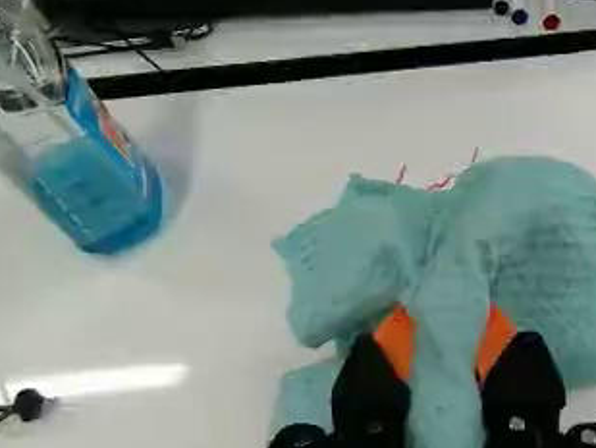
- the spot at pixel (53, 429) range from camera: 30.6 cm
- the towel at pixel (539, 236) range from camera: 14.7 cm
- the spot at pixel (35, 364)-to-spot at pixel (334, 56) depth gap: 12.3 cm
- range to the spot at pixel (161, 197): 38.5 cm
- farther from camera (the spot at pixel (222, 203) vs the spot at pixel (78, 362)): The spot at pixel (222, 203)
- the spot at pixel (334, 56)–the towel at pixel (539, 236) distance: 35.4 cm
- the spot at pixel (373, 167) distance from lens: 36.9 cm
